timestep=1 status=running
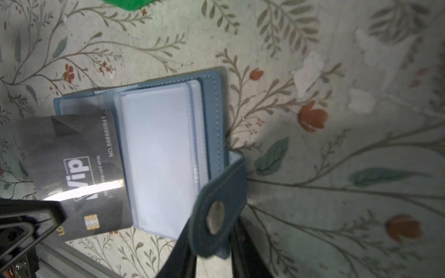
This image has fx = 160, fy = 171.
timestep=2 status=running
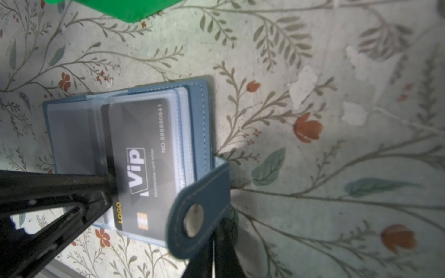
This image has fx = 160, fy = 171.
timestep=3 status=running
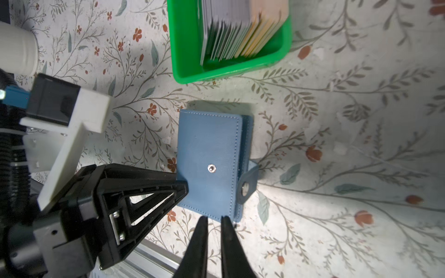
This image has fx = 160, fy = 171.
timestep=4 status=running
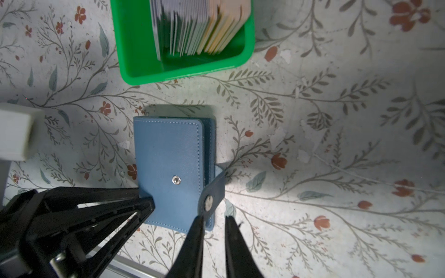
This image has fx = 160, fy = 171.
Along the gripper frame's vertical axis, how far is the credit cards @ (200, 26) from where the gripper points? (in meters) Up by 0.100 metres.
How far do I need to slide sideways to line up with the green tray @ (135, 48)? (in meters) Left by 0.059 metres.
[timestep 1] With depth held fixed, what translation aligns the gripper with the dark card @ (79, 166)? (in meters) Left by 0.092 metres / up by 0.022 metres.
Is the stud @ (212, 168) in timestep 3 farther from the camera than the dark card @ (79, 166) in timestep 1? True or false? True.
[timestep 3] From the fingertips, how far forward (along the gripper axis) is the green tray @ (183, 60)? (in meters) 0.095 metres.
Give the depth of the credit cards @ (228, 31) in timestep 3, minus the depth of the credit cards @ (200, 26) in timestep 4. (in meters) 0.022 metres.
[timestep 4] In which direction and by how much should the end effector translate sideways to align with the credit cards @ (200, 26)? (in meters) Left by 0.007 metres.
